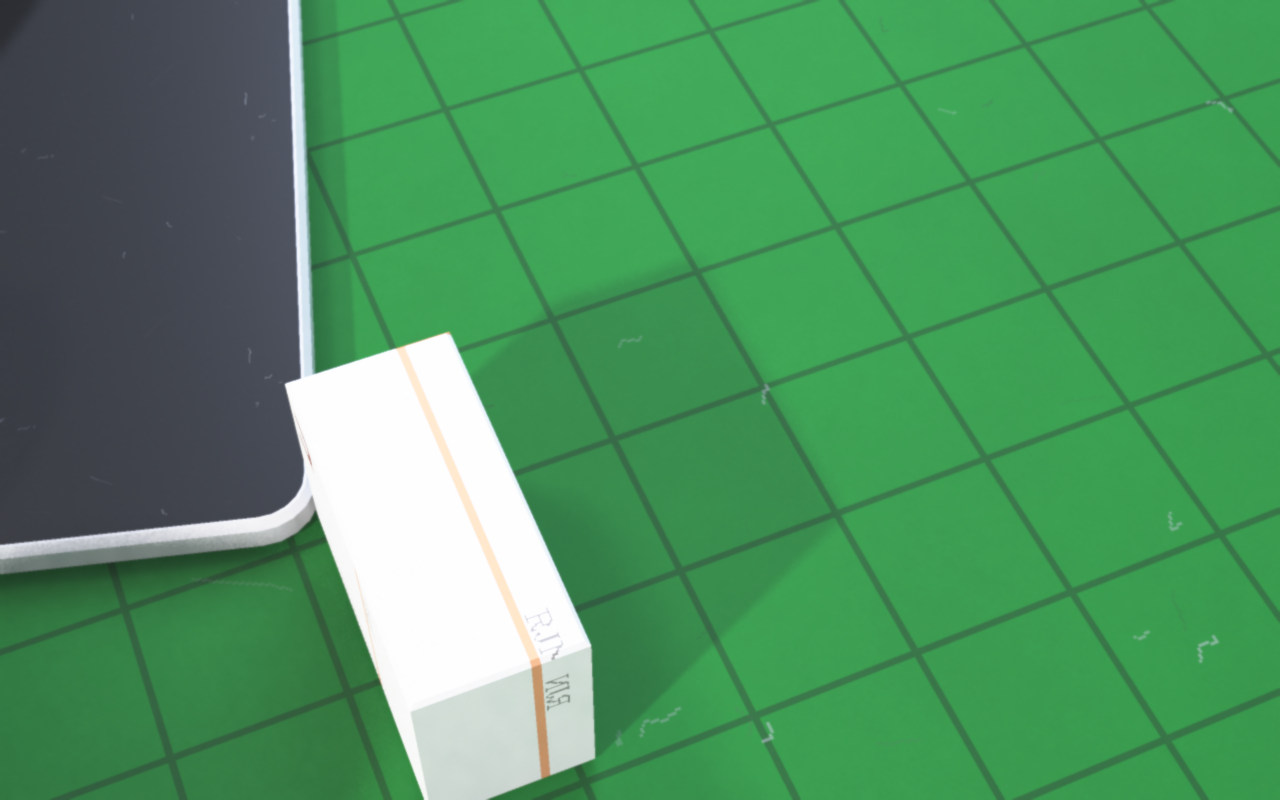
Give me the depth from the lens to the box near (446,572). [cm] 30.3
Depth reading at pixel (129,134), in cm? 40.4
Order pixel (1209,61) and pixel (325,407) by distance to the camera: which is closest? pixel (325,407)
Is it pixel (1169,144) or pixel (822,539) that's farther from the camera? pixel (1169,144)
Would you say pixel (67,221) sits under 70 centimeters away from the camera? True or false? true
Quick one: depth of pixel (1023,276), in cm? 39.3
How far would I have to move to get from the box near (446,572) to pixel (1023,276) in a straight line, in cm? 15.1
